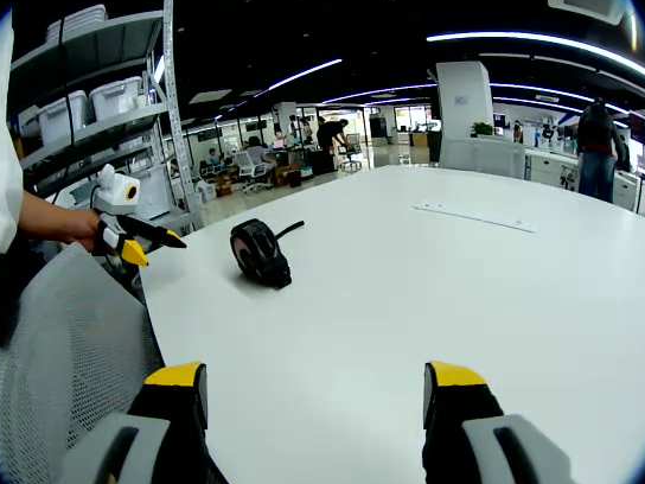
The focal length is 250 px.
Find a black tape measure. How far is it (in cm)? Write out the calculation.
Location: (261, 260)
Endpoints: (256, 279), (267, 225)
Size in pixels = sqrt((267 - 256)^2 + (279 - 225)^2) = 55 px
Physical size: about 7.9 cm
Distance from the camera = focal length * physical size / size in pixels = 250 * 7.9 / 55 = 35.9 cm
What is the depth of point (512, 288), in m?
0.247
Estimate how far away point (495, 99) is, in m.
4.258
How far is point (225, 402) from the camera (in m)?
0.180
